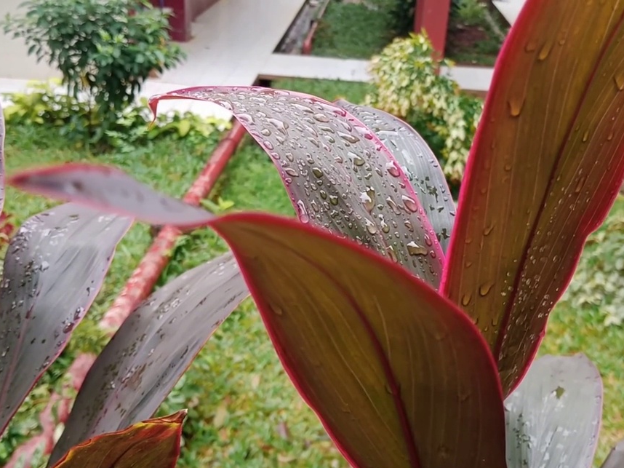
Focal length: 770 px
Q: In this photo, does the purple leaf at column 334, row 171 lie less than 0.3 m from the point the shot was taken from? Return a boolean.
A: False
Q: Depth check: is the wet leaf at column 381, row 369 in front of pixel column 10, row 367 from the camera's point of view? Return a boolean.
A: True
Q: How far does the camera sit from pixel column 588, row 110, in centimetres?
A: Approximately 48.7 cm.
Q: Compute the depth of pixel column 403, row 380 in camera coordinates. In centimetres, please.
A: Approximately 49.4 cm.
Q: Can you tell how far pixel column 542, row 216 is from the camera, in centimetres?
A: Approximately 50.2 cm.
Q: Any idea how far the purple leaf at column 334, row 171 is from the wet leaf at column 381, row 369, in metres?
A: Approximately 0.146 m.
